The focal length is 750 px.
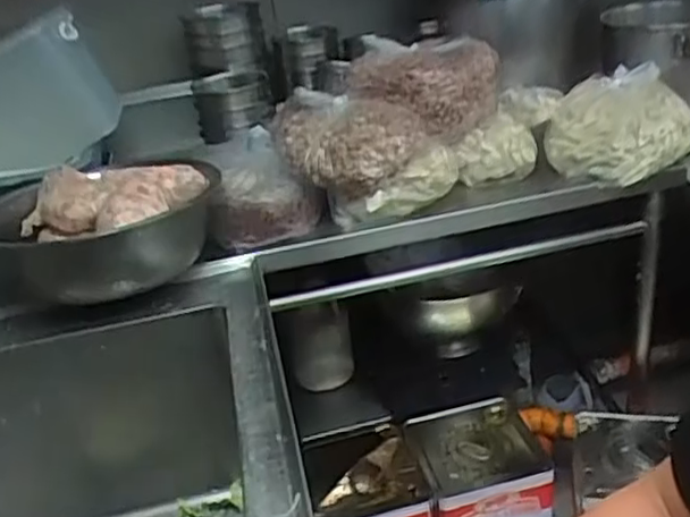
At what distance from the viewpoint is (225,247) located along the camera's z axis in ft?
3.930

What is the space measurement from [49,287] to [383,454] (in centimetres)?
71.2

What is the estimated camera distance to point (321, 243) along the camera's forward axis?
1.250 m

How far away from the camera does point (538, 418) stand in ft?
5.256

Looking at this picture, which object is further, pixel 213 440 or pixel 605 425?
pixel 605 425

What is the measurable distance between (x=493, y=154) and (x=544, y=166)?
3.65 inches

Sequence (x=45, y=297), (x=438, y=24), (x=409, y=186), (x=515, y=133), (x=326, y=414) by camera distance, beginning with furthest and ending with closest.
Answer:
(x=326, y=414)
(x=438, y=24)
(x=515, y=133)
(x=409, y=186)
(x=45, y=297)

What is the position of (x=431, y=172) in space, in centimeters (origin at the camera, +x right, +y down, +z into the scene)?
(14.6, -14.4, 126.2)

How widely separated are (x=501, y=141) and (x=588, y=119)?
164 mm

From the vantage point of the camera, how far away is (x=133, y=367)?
3.845 feet

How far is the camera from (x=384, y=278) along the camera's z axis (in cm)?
132.0

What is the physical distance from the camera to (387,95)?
1.287m

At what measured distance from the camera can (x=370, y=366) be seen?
174.3cm

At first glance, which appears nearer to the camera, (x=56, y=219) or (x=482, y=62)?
(x=56, y=219)

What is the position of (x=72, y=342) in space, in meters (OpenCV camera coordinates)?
(-0.400, 0.124, 1.111)

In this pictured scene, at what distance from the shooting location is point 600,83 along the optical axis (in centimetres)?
142.5

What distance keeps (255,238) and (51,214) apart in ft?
1.035

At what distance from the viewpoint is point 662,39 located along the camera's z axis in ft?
4.968

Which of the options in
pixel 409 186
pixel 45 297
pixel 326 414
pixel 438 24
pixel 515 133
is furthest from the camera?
pixel 326 414

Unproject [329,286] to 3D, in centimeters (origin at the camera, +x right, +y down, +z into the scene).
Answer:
(-2.6, 4.7, 128.6)

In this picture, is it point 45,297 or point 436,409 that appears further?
point 436,409

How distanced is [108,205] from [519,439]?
92.9 centimetres

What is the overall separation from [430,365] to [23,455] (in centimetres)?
83.7
